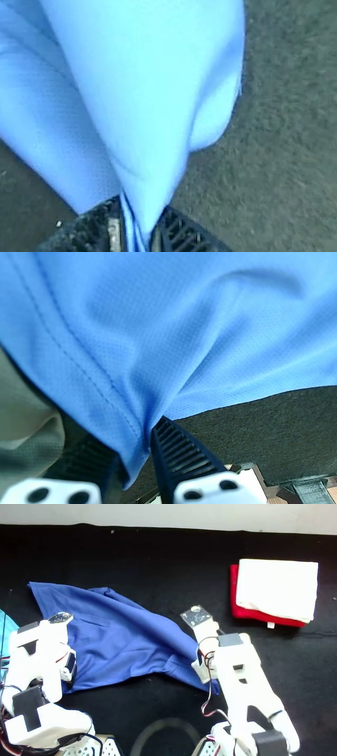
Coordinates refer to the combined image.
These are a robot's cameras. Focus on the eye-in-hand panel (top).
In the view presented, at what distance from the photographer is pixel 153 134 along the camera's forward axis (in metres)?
0.120

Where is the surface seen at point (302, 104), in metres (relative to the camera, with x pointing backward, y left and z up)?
(-0.144, -0.044, 0.007)

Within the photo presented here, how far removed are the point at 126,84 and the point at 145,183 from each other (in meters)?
0.029

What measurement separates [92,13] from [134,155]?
0.040 metres

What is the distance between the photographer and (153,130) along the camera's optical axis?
0.120 meters

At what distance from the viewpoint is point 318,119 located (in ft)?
0.479

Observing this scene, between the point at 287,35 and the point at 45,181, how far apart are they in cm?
8.9

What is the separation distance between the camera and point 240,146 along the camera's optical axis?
0.149m

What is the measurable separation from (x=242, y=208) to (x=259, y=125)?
0.106ft

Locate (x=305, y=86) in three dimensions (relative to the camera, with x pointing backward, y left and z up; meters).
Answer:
(-0.142, -0.044, 0.013)

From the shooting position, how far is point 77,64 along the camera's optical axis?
0.115 metres

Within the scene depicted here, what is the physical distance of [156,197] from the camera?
0.124 metres

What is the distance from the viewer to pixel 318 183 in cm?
15.4

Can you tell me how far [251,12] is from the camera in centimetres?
13.4
